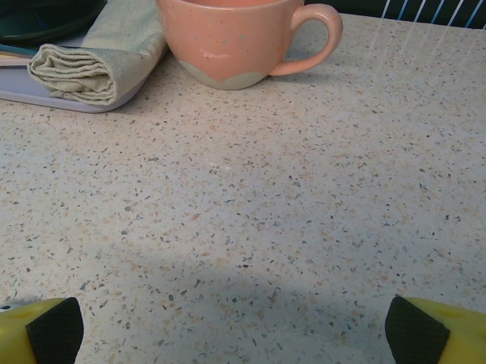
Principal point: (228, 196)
Question: where's the pink mug relative to the fingertips? xyz in m, axes x right, y down, z forward
Answer: (0.001, -0.143, 0.125)

